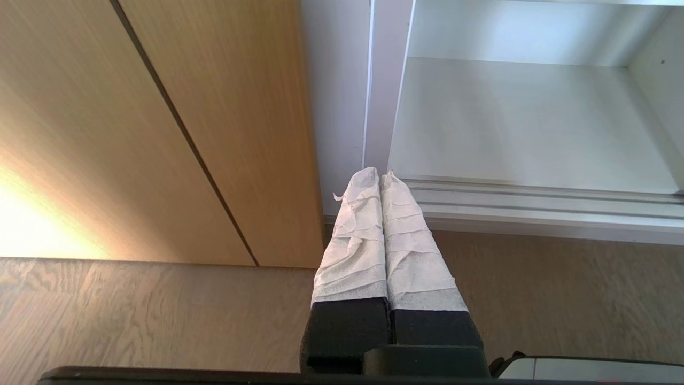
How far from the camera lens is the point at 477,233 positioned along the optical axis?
87.0 cm

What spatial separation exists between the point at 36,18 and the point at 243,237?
443 millimetres

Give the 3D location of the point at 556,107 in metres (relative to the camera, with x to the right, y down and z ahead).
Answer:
(0.626, -0.260, 1.017)

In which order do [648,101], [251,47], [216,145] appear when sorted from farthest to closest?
1. [648,101]
2. [216,145]
3. [251,47]

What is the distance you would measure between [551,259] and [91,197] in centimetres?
95.9

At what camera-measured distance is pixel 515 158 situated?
91.0 cm

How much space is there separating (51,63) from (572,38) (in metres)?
1.258

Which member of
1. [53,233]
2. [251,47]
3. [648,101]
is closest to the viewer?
[251,47]

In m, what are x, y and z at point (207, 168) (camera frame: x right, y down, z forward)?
(-0.187, -0.039, 0.490)

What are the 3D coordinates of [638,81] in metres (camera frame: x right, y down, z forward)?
(0.906, -0.350, 1.061)

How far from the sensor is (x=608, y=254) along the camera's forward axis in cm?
84.3

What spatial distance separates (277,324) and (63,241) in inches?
18.68

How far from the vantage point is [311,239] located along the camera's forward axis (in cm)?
66.9

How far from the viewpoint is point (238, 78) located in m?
0.359

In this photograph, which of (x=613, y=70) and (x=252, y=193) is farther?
(x=613, y=70)

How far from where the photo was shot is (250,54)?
0.334 metres

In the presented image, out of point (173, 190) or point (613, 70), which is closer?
point (173, 190)

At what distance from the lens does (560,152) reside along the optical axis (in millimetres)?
920

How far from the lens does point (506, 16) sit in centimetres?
101.1

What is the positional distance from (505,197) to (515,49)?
0.545 m

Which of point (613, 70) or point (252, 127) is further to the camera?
point (613, 70)

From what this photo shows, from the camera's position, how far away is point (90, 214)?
2.014ft

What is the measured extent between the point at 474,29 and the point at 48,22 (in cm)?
104.7
